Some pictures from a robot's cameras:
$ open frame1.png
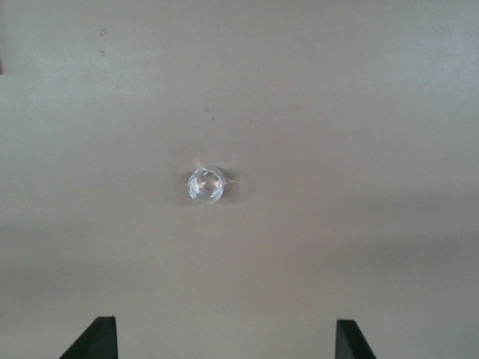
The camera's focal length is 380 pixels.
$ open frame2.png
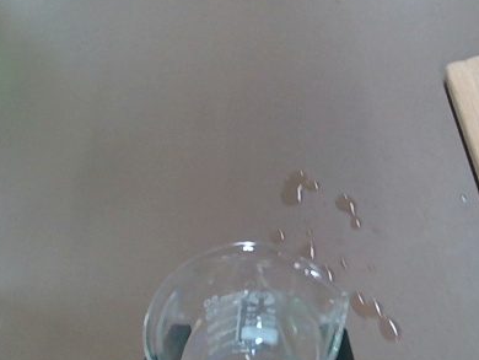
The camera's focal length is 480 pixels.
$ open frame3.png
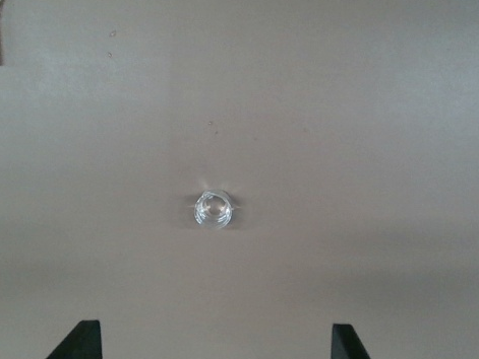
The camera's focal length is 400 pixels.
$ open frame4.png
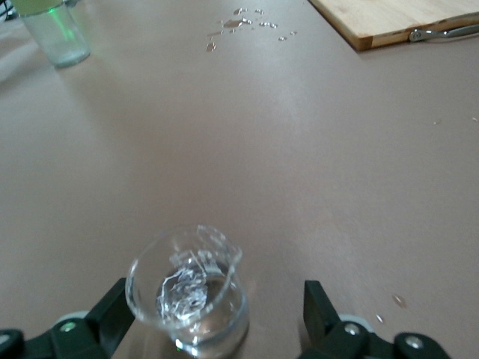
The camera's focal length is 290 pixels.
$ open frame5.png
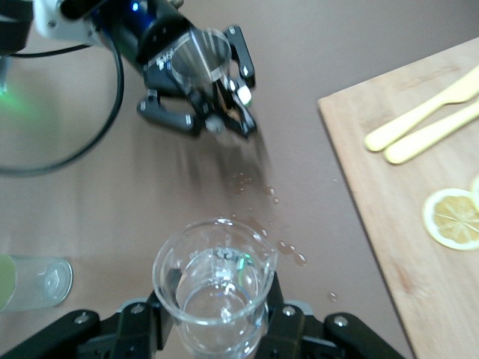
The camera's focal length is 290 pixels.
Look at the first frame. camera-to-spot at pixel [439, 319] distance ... 0.590m
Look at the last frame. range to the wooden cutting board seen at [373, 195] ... 0.308m
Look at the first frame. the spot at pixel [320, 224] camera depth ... 0.573m
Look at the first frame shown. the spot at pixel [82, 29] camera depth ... 0.542m
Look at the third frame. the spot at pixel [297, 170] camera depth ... 0.564m
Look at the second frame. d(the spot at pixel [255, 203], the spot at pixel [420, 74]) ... 0.165m
